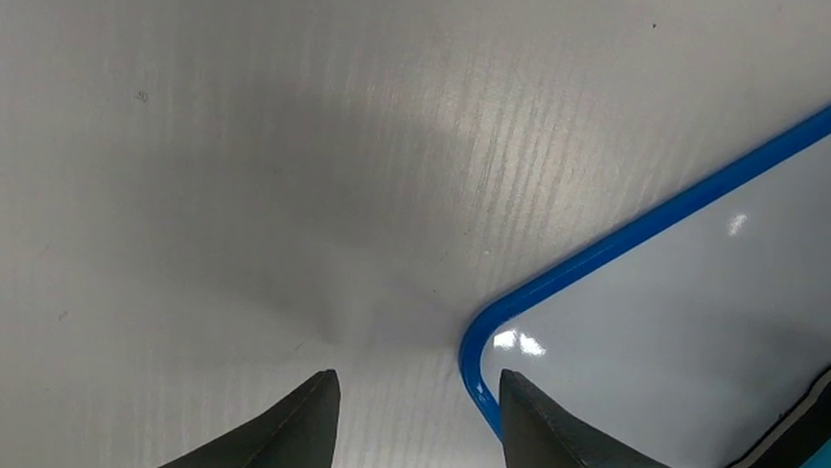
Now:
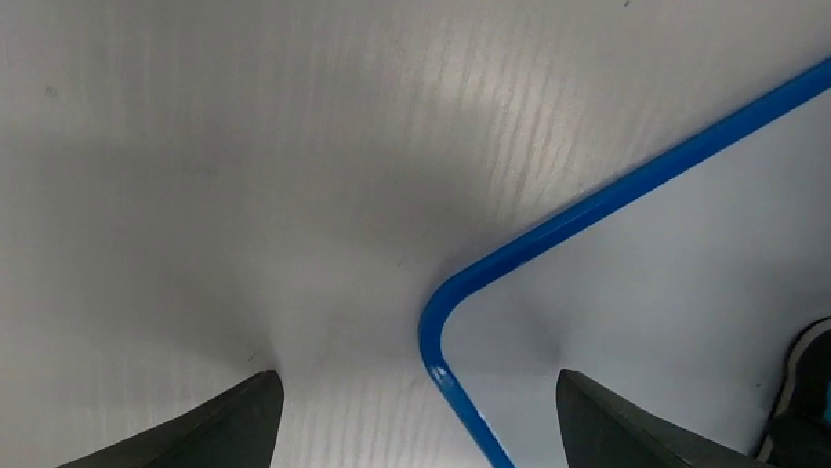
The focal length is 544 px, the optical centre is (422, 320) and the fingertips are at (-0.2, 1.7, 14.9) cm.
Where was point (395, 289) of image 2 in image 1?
[439, 311]
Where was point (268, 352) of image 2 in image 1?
[313, 347]
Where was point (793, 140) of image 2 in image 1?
[794, 187]
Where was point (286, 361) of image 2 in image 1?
[336, 359]
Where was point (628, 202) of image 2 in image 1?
[638, 243]
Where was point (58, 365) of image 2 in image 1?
[124, 351]
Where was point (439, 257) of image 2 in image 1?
[479, 284]
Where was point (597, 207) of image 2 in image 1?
[610, 248]
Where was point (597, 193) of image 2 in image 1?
[610, 236]
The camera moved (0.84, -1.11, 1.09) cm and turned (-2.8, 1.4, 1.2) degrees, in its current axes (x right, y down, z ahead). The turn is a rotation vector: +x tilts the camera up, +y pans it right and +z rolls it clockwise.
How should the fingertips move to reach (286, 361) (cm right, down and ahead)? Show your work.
Match in image 1: (336, 359)
Lens distortion: small
Corrected for the turn = (336, 359) rotated by (2.8, -1.4, -1.2) degrees = (323, 334)
Shift in x = 323 - 286 = 37 px
Pixels from centre = 323 - 422 = -99 px
Depth = (focal length · move right - pixels from centre · move ahead) / shift = (544 · 0.84 - (-99) · 1.09) / 37 = (456.96 - (-107.91)) / 37 = 564.87 / 37 = 15.3 cm
Right of the camera = (x - centre x) · depth / focal length = (286 - 422) · 15.3 / 544 = -3.8 cm
Down from the camera = (y - centre y) · depth / focal length = (361 - 320) · 15.3 / 544 = 1.2 cm
Offset = (right, down, depth) - fingertips = (-3.8, 1.2, 15.3) - (-0.2, 1.7, 14.9) = (-3.6, -0.5, 0.4) cm
Is that point where the fingertips would close? maybe
